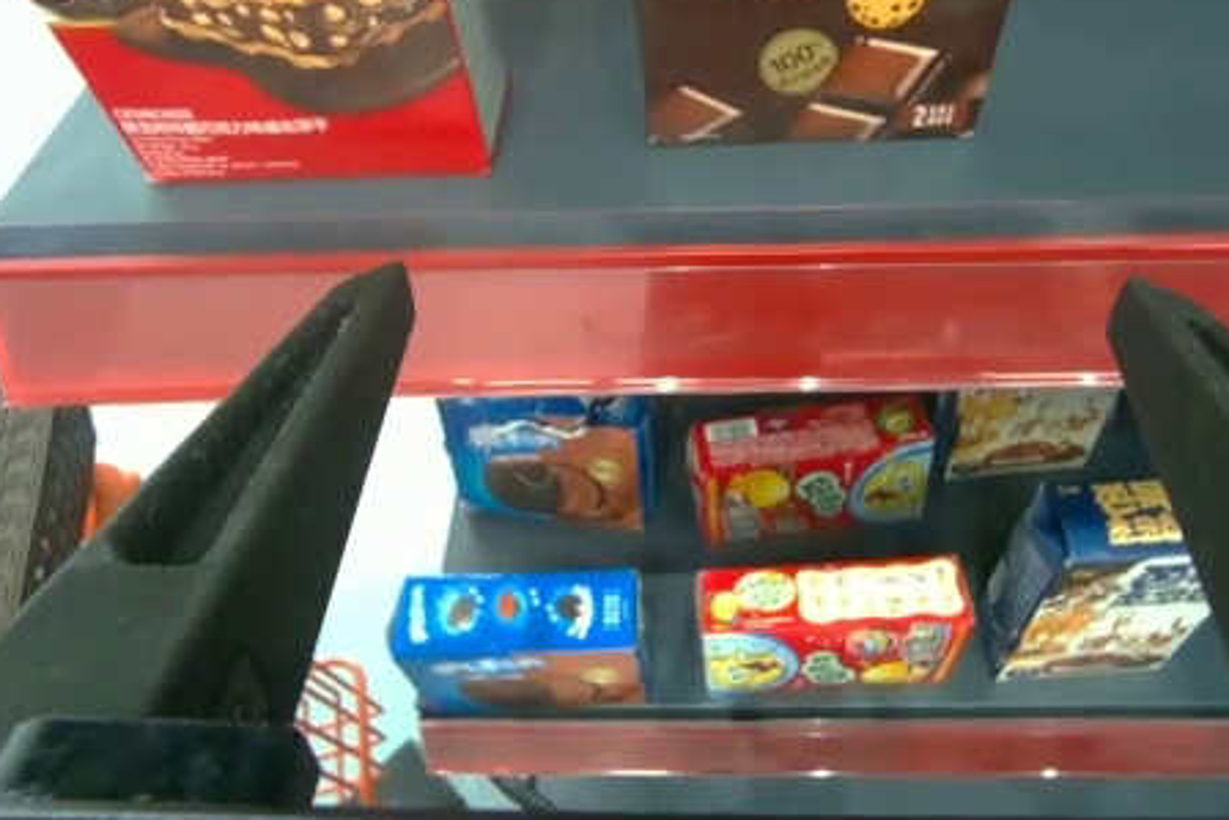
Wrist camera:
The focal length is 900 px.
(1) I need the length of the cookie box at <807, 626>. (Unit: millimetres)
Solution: Approximately 148 mm.
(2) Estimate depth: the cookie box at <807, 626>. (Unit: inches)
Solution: Somewhere near 19.3 in.
